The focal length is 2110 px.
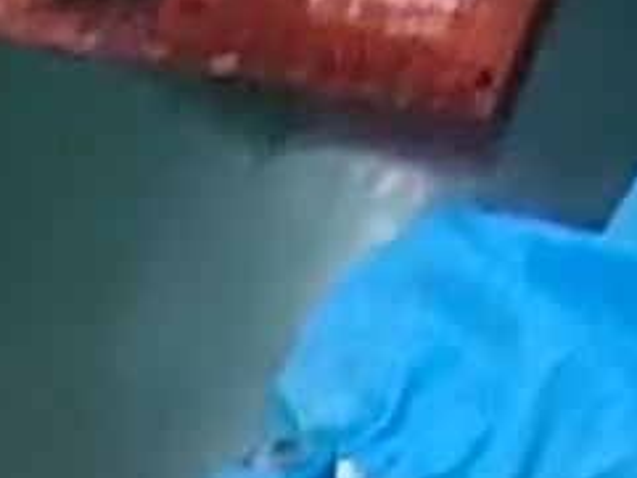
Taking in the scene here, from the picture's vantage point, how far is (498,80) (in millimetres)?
588

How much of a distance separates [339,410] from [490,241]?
0.164ft

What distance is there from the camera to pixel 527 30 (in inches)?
23.64

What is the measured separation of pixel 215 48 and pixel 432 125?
6.5 cm

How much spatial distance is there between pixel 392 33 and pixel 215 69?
56 millimetres

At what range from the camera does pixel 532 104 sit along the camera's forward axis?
1.941 ft

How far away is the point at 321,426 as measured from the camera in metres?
0.429

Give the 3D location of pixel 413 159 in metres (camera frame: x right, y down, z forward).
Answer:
(0.025, -0.021, 0.580)

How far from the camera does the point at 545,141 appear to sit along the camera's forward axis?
1.934 feet

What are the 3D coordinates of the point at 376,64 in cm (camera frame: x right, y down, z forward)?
(1.5, -4.7, 57.8)

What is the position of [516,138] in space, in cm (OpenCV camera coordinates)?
(5.3, -2.7, 58.7)

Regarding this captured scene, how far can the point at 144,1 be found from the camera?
0.607 m

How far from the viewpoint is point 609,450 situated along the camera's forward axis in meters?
0.393

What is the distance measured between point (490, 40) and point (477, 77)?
12 millimetres

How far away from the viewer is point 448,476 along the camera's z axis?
39.9cm

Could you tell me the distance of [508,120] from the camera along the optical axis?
587 mm
